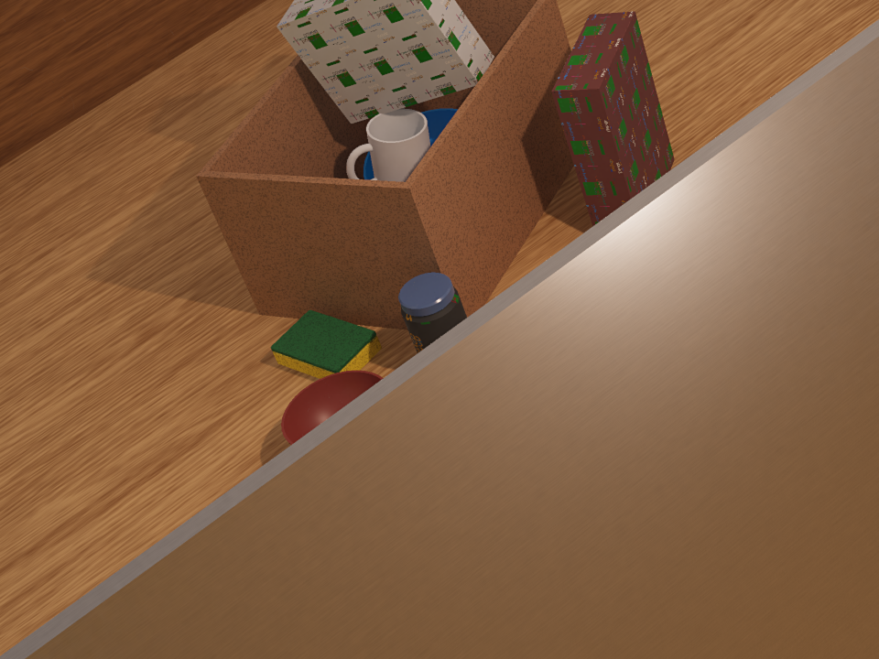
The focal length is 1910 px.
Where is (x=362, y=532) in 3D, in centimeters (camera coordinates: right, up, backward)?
(-6.6, -17.2, -162.4)

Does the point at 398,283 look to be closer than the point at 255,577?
No

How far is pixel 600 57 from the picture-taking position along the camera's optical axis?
220.7 centimetres

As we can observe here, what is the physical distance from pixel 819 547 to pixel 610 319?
46.9 centimetres

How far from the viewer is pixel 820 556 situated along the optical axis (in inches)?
79.87

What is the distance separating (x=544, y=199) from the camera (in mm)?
2390

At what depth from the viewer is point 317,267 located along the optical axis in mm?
2287

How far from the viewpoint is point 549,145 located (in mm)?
2390

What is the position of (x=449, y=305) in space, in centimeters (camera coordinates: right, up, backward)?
(1.1, 2.7, -215.7)

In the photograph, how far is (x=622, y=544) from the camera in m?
1.83

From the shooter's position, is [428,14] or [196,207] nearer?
[428,14]

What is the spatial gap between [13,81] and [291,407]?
949 mm

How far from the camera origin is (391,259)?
87.19 inches

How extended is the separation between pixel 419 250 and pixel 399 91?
267 millimetres

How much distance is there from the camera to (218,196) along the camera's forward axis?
7.475 feet

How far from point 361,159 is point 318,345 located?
14.71 inches

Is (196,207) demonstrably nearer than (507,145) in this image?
No
